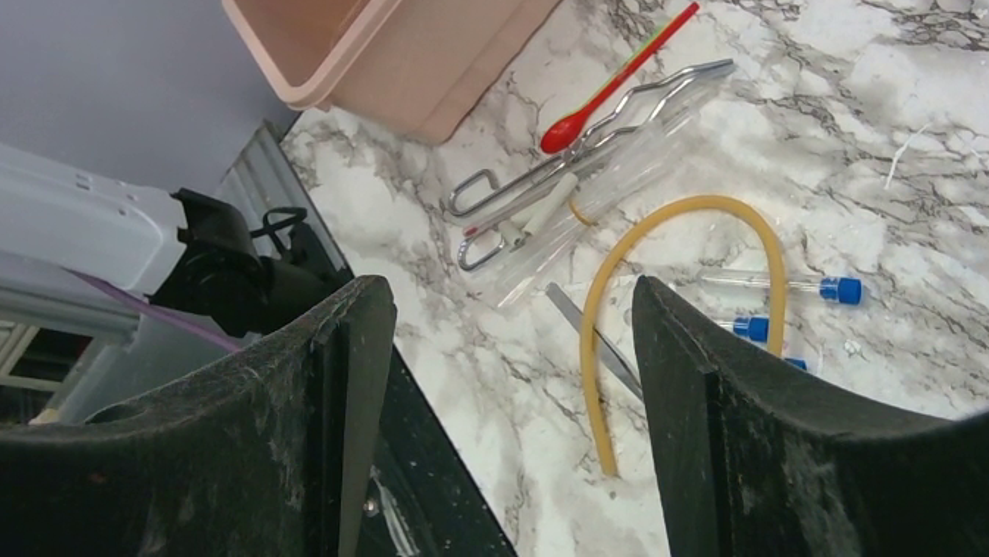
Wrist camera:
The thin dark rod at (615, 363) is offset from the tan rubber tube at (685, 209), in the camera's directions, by 1.7 inches to the left, 3.5 inches down and 0.5 inches back.
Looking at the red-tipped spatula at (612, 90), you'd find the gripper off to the left in this shot.
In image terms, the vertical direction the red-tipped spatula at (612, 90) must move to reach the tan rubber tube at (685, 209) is down.
